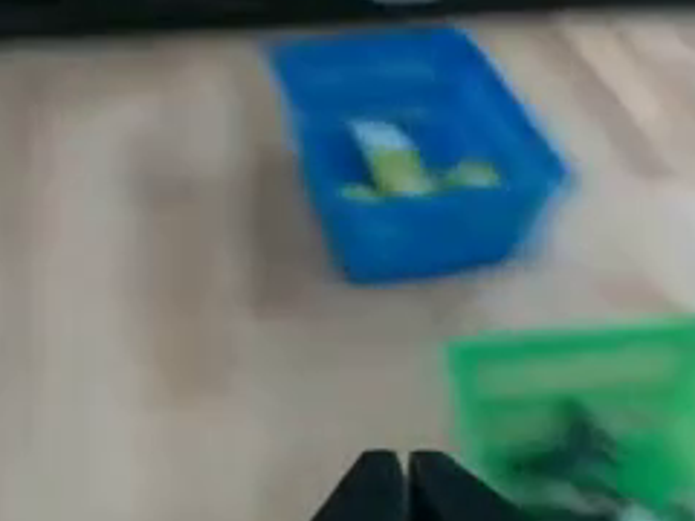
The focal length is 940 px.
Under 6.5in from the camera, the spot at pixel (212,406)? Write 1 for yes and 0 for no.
0
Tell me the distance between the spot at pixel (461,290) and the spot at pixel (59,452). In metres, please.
0.201m
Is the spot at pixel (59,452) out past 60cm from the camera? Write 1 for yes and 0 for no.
0
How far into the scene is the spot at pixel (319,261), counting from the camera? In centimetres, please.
47.0cm
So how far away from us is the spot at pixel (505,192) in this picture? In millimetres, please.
429mm
